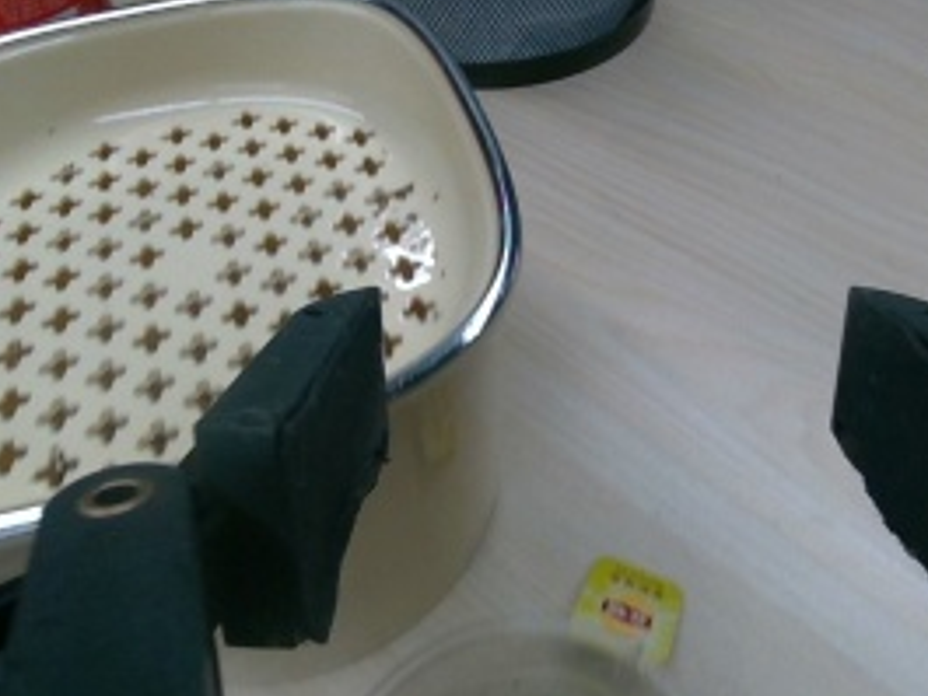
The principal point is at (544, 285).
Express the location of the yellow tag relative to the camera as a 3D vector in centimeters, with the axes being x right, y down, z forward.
(2.3, 9.4, 22.7)
